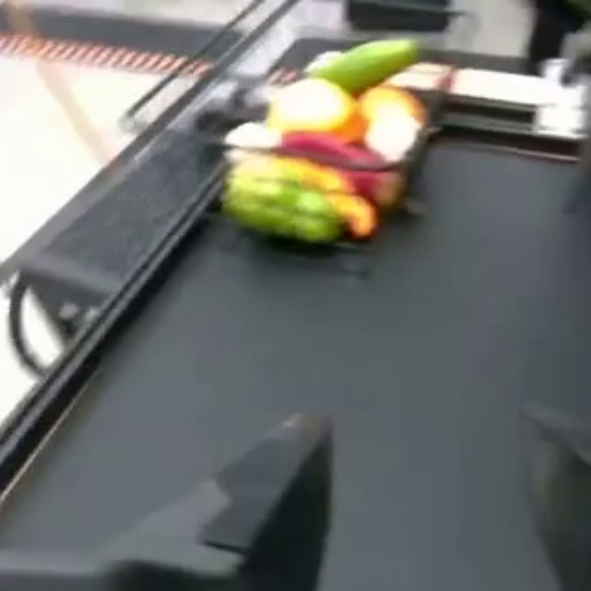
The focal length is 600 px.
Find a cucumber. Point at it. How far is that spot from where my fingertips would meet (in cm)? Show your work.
Where the fingertips would meet: at (430, 441), depth: about 11.0 cm
Cucumber: at (359, 67), depth: about 58.6 cm
Ahead = object depth - fingertip depth = 58.6 - 11.0 = 47.6 cm
Right of the fingertips: about -2.5 cm
Down from the fingertips: about -28.5 cm
Total distance = sqrt(ahead^2 + right^2 + down^2) = sqrt(47.6^2 + (-2.5)^2 + (-28.5)^2) = 55.5 cm
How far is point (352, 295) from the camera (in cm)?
48.9
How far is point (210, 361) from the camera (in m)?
0.441
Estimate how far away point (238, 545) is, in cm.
6.0
